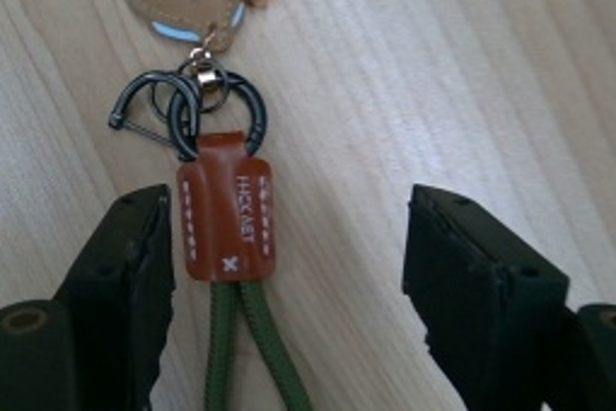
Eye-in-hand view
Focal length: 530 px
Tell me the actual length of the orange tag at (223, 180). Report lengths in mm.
39 mm
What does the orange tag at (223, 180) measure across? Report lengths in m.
0.024 m
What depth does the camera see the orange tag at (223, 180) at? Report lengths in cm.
13.9 cm
